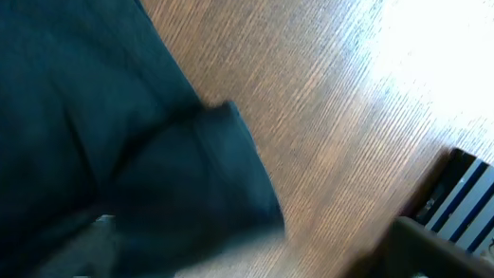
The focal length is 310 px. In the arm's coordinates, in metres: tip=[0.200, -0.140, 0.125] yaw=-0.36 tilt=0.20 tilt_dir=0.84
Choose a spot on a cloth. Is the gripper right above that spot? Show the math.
Cloth: pixel (88, 139)
Spot straight below the gripper: (236, 124)
Error right in the image ≈ -0.105 m
Error up in the image ≈ -0.010 m
Image right, in the arm's axes = (cos(yaw), sin(yaw)) = (cos(-0.36), sin(-0.36)) = (0.936, -0.352)
Image up, in the arm's axes = (-sin(yaw), cos(yaw)) = (0.352, 0.936)
Move = error right · image right + error up · image up = -0.105 · (0.936, -0.352) + (-0.010) · (0.352, 0.936) = (-0.102, 0.028) m
Goal = tip + move = (0.200, -0.140) + (-0.102, 0.028) = (0.098, -0.112) m
Distance to move = √((-0.102)² + 0.028²) = 0.106 m
Lined up (within 0.02 m)? 0.106 ≥ 0.02, so no
